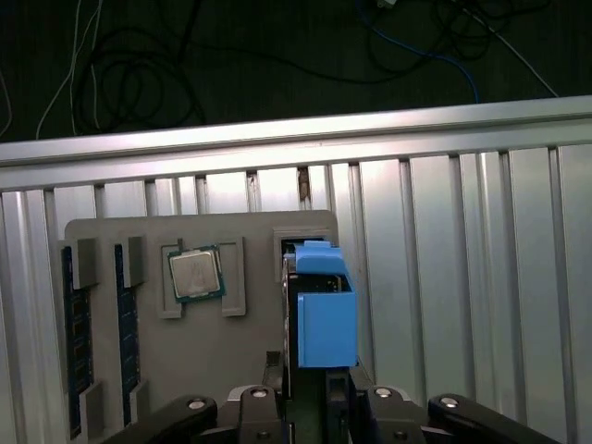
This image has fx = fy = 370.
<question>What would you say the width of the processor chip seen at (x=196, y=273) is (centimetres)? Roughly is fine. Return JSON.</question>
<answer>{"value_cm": 4}</answer>
